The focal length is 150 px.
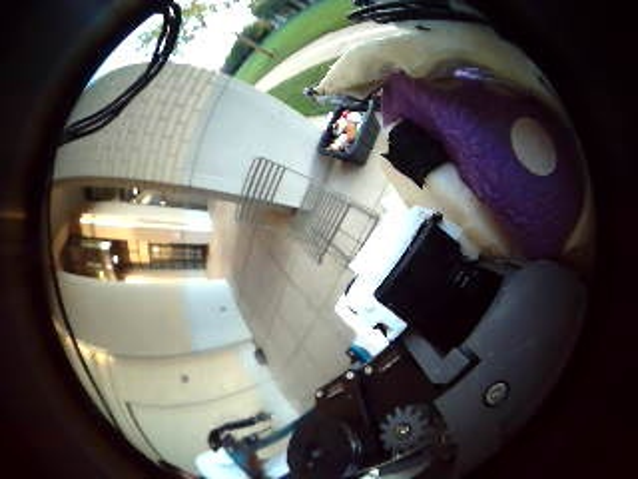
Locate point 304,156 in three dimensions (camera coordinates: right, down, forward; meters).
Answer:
(-0.117, -0.693, 1.237)

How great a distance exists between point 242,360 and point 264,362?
42.0 centimetres

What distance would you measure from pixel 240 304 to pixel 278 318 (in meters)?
1.628

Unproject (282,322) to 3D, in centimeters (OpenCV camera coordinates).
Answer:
(-50.0, 123.2, 194.5)

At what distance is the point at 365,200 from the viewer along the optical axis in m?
1.208

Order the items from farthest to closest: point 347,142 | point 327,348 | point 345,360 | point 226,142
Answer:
point 327,348 → point 345,360 → point 347,142 → point 226,142

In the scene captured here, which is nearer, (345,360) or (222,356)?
(345,360)

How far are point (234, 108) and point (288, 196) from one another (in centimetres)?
82.3

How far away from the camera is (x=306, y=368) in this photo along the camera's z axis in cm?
159.2

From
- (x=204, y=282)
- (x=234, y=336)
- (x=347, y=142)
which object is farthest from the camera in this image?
(x=204, y=282)

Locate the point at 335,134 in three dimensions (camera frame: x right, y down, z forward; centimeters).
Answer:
(16.7, -90.7, 120.2)

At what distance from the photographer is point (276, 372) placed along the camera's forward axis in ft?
6.737

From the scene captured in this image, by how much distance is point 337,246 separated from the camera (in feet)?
4.467

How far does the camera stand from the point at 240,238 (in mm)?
3146

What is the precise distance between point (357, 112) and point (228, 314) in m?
4.087

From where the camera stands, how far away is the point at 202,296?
2958mm

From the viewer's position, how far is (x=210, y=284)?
3.439 metres

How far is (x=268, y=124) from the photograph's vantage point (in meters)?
0.927

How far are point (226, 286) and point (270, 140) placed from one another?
3940 mm

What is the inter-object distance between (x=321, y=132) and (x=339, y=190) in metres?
0.575

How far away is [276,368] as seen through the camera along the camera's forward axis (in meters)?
2.049

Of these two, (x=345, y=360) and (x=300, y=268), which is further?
(x=300, y=268)

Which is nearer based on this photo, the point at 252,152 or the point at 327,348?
the point at 252,152
